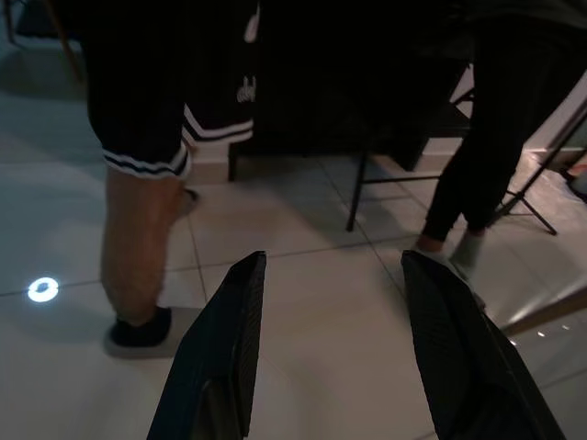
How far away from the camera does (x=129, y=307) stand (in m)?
0.637

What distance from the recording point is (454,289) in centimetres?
7.8

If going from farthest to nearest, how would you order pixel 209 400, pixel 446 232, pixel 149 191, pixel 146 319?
pixel 446 232
pixel 146 319
pixel 149 191
pixel 209 400

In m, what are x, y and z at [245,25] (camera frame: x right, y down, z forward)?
(-0.050, -0.203, 0.387)

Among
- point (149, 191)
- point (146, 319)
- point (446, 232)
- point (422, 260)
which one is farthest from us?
point (446, 232)

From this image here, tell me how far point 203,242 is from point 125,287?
17.46 inches

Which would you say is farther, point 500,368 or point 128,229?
point 128,229

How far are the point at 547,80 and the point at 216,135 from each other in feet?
2.735

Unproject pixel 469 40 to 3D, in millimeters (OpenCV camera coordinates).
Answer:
(436, -443, 920)

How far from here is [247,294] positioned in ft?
0.266

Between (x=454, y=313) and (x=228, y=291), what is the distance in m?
0.047

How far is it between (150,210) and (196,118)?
17.0 centimetres

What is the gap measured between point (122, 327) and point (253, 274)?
29.89 inches

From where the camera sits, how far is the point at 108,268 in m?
0.577

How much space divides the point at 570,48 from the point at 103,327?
1.185 meters

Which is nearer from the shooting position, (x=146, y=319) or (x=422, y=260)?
(x=422, y=260)

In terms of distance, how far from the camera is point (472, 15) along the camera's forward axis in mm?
847

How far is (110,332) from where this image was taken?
0.790m

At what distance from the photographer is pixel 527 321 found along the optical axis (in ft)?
2.936

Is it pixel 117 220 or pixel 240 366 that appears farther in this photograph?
pixel 117 220

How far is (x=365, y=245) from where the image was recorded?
45.45 inches

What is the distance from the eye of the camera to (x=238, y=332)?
0.228ft

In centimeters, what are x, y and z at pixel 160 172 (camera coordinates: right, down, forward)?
(-15.9, -5.7, 44.6)
